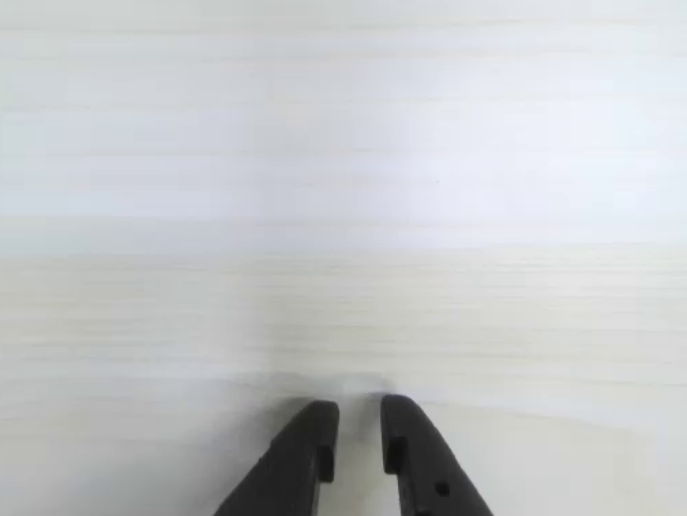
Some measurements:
Depth estimate for pixel <390, 100>, please.
4.9 in

Report the depth value at pixel <469, 422>.
5.0 in

If I'm looking through this camera, how far away is pixel <612, 314>?
5.1 in

What depth would a depth sensor at the camera report for pixel <306, 254>?
4.9 in

Straight-line distance, pixel <306, 254> to pixel <121, 498>?
3.2 in

Distance from pixel <390, 100> to pixel <626, 403>?
3.9 in

Work out how far pixel <121, 498> is from the camera's viewpoint.
4.8 in

Compute the depth of pixel <626, 403> in camera coordinates.
5.1 in

